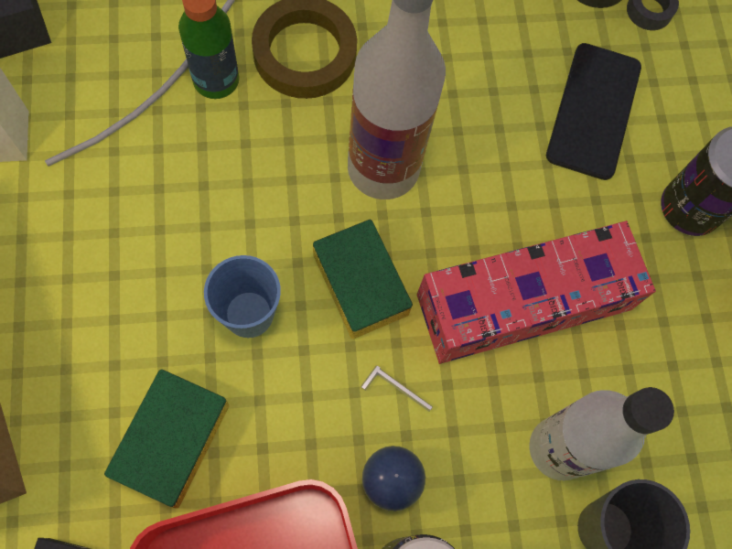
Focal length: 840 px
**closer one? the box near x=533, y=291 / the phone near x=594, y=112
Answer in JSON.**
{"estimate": "box"}

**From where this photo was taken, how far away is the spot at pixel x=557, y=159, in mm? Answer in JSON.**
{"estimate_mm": 883}

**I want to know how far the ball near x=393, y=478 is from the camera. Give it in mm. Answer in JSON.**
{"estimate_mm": 726}

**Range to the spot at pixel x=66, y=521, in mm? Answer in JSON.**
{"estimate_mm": 754}

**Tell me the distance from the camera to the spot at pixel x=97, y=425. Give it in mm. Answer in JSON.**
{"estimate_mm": 781}

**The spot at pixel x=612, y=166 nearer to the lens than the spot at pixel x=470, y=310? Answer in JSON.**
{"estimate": false}

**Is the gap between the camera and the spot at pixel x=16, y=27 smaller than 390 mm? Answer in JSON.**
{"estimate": false}

